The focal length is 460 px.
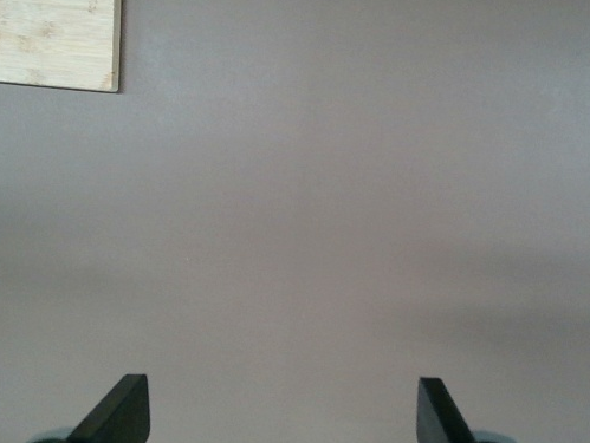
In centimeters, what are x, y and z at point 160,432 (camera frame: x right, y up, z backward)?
(-18.8, -29.7, -64.9)

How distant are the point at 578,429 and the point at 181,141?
0.630 m

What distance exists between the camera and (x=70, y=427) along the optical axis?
0.663 m

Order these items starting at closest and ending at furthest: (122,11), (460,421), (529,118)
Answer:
(460,421)
(529,118)
(122,11)

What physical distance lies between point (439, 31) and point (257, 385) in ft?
1.645

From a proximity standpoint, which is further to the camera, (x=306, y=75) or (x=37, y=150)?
(x=37, y=150)

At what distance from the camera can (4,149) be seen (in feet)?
1.990

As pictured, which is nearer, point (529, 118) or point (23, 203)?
point (529, 118)

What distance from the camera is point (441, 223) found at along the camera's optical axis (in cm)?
55.2

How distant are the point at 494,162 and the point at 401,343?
25.4cm

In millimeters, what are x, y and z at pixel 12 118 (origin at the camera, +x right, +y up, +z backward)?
(-360, 132, -598)

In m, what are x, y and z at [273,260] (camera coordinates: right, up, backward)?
(-0.026, -0.050, -0.587)

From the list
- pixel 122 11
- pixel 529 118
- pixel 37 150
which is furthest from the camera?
pixel 37 150

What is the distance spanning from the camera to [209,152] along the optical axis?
0.574 meters

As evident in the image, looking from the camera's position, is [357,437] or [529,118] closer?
[529,118]

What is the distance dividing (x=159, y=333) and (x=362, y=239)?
0.301 m

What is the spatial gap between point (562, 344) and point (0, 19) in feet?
2.627

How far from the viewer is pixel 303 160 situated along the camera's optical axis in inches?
22.07

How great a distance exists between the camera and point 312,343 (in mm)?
598

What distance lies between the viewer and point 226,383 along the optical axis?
62.3 centimetres

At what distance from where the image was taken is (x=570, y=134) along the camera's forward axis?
0.516 meters

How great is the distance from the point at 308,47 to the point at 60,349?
1.708 ft

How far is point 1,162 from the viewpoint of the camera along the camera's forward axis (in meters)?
0.610
